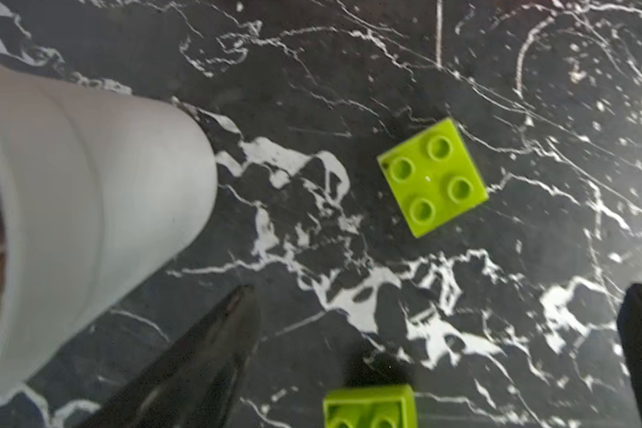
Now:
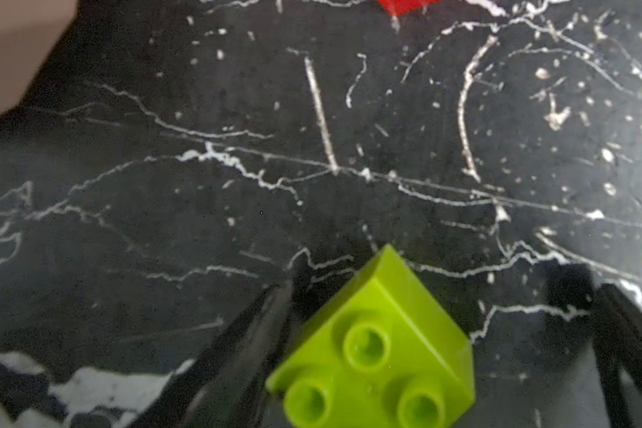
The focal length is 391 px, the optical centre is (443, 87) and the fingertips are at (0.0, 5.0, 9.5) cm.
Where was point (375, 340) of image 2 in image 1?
[445, 146]
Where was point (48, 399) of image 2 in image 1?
[237, 149]
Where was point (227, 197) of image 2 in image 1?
[372, 64]
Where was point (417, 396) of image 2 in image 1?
[460, 181]
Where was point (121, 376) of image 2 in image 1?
[283, 148]
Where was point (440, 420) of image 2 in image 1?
[470, 197]
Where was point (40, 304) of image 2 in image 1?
[248, 93]
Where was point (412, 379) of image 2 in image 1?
[459, 173]
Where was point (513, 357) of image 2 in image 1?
[513, 206]
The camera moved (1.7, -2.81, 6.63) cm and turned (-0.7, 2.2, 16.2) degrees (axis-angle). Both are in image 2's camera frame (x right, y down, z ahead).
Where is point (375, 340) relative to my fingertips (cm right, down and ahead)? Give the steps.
Match in image 1: (445, 146)
Lens distortion: small
Without the rotation = (445, 146) rotated by (0.7, -2.2, -16.2) degrees = (446, 140)
Disparity in y = 140 − 340 = -200 px
Pixels from centre = 140 − 87 = 53 px
Depth = (focal length × move down − pixels from centre × move ahead) / disparity = (391 × (-2.81) − 53 × 6.63) / (-200) = (-1098.71 − 351.39) / (-200) = -1450.1 / (-200) = 7.3 cm
Right of the camera ≈ -1.2 cm
Down from the camera ≈ 4.4 cm
Offset = (right, down, depth) − fingertips = (-1.2, 4.4, 7.3) − (0.0, 5.0, 9.5) = (-1.2, -0.6, -2.2) cm
If I closed now, would that point be between the fingertips? maybe
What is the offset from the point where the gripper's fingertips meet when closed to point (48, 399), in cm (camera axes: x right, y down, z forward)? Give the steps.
Match in image 1: (237, 149)
Lens distortion: small
Without the rotation = (237, 149) rotated by (0.7, -2.2, -16.2) degrees = (244, 203)
Disparity in x = 244 − 48 = 196 px
Pixels from centre = 244 − 443 = -199 px
Depth = (focal length × move right − pixels from centre × move ahead) / disparity = (391 × 1.7 − (-199) × 6.63) / 196 = (664.7 − (-1319.37)) / 196 = 1984.07 / 196 = 10.1 cm
Right of the camera ≈ -10.2 cm
Down from the camera ≈ 7.6 cm
Offset = (right, down, depth) − fingertips = (-10.2, 7.6, 10.1) − (0.0, 5.0, 9.5) = (-10.2, 2.6, 0.6) cm
If I closed now, would that point be between the fingertips? no
